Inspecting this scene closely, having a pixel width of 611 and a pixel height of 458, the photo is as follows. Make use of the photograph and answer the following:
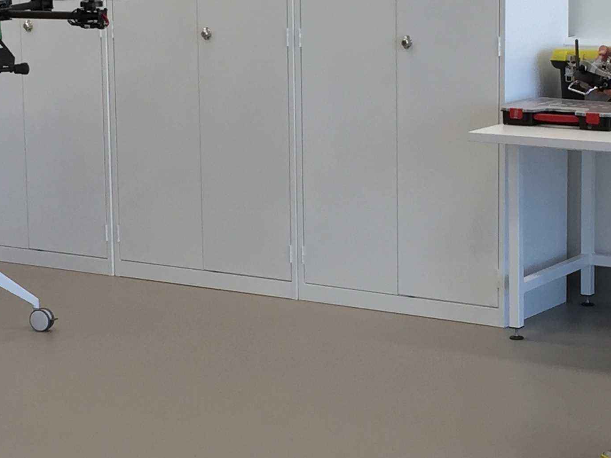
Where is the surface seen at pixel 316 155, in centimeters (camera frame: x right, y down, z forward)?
(4, -27, 508)

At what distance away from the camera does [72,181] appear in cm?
566

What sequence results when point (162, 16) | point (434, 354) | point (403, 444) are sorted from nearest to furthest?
point (403, 444) → point (434, 354) → point (162, 16)

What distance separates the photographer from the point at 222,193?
531 centimetres

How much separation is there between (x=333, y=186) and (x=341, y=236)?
7.3 inches

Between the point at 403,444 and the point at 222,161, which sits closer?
the point at 403,444

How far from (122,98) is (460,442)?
2.36 m

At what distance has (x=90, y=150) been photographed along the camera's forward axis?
5.59 metres

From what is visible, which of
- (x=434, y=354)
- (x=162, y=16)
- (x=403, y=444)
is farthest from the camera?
(x=162, y=16)

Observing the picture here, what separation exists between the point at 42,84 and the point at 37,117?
137 millimetres

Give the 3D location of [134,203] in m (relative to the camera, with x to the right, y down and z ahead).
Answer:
(-0.67, -0.10, 5.54)

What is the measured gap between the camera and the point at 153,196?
18.0 ft

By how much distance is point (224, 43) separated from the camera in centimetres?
520

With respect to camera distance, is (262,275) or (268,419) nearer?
(268,419)

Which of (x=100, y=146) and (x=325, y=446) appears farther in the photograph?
(x=100, y=146)

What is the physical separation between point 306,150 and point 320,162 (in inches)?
2.9

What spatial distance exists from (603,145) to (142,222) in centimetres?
204

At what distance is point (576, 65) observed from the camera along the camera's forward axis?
11.1 feet

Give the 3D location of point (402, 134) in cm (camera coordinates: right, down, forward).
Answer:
(34, -33, 488)

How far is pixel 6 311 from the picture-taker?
510 centimetres

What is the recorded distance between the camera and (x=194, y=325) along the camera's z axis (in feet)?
16.1

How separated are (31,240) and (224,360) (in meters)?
1.61

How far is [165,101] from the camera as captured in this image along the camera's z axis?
5370mm
